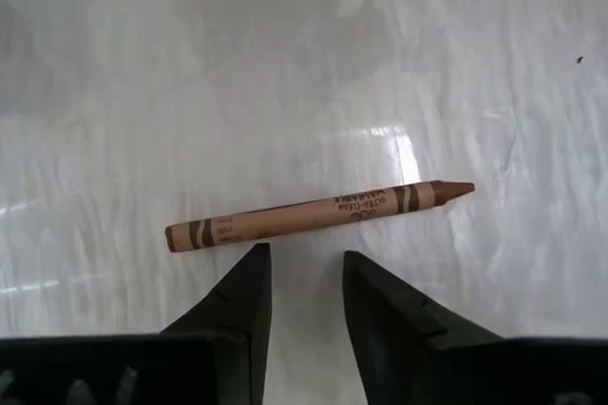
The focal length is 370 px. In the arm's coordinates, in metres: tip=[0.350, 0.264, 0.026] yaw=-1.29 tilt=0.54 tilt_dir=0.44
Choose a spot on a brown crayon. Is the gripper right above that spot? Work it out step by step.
Brown crayon: at (319, 214)
Spot straight below the gripper: (314, 267)
Offset right in the image ≈ 0.001 m
Offset up in the image ≈ 0.015 m
Image right, in the arm's axes = (cos(yaw), sin(yaw)) = (cos(-1.29), sin(-1.29)) = (0.277, -0.961)
Image up, in the arm's axes = (-sin(yaw), cos(yaw)) = (0.961, 0.277)
Move = offset right · image right + offset up · image up = 0.001 · (0.277, -0.961) + 0.015 · (0.961, 0.277) = (0.015, 0.003) m
Goal = tip + move = (0.350, 0.264) + (0.015, 0.003) = (0.365, 0.267) m
Distance to move = √(0.015² + 0.003²) = 0.015 m
Lined up (within 0.02 m)? 0.015 < 0.02, so yes
